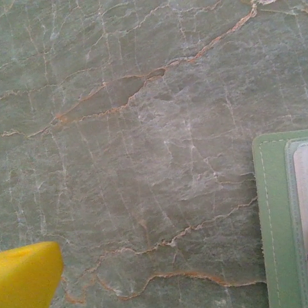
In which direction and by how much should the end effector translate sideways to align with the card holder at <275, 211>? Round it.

0.04 m to the right.

